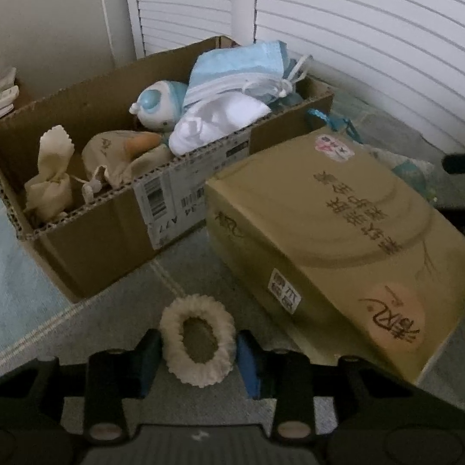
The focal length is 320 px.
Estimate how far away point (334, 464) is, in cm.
4.6
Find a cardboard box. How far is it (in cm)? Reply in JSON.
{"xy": [352, 262], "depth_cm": 11.7}
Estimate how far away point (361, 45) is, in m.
0.268
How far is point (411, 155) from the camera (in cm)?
23.6
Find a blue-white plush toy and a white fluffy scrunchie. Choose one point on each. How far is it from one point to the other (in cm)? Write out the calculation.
Blue-white plush toy: pixel (156, 107), depth ≈ 22.1 cm
White fluffy scrunchie: pixel (202, 374), depth ≈ 14.4 cm
Difference in the image plane ≈ 17.3 cm
Depth difference = 22.1 - 14.4 = 7.7 cm
Distance = sqrt(difference in the image plane^2 + depth difference^2) = sqrt(17.3^2 + 7.7^2) = 18.9 cm
